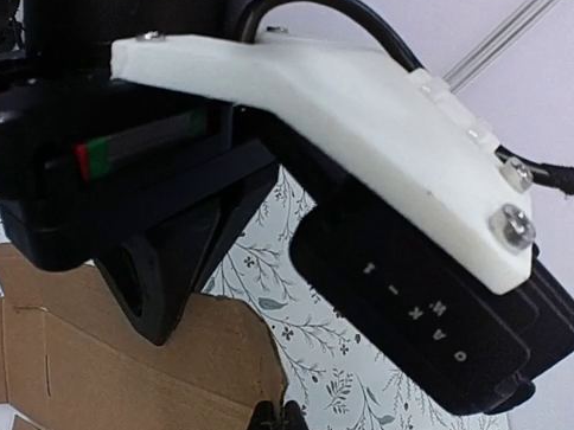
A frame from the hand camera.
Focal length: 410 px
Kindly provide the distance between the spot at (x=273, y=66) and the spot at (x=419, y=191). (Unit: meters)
about 0.026 m

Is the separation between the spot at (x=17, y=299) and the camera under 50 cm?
yes

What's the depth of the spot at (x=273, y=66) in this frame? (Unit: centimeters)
about 5.4 cm

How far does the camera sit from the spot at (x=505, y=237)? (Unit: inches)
about 2.0 in

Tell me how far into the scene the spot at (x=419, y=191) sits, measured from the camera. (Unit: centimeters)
about 5.1 cm

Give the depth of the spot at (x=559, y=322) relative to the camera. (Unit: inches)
about 2.1 in

